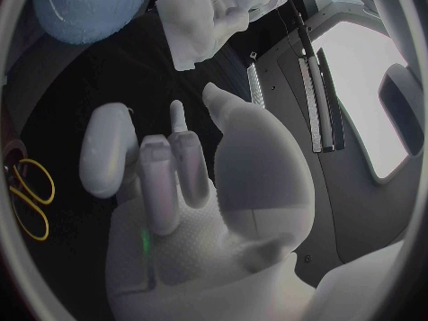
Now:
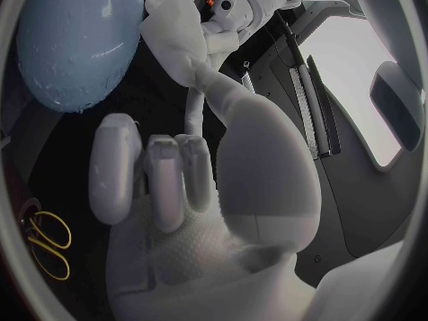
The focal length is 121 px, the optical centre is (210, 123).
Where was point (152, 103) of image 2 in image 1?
[156, 77]
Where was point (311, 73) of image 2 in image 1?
[321, 65]
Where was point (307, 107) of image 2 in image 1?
[314, 98]
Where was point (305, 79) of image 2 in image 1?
[313, 70]
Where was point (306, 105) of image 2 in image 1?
[312, 96]
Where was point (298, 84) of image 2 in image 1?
[306, 74]
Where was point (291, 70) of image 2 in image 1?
[300, 60]
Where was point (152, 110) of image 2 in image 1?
[155, 83]
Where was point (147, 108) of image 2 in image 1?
[151, 81]
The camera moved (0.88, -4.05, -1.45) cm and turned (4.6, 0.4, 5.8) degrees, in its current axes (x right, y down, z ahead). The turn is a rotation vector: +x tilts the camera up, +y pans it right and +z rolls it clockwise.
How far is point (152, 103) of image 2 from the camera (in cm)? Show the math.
Same point in image 1: (156, 77)
Lens distortion: too large to triangulate
Depth ≈ 75.6 cm
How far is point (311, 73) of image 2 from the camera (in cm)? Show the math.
Same point in image 1: (321, 65)
Lens distortion: too large to triangulate
Depth ≈ 40.9 cm
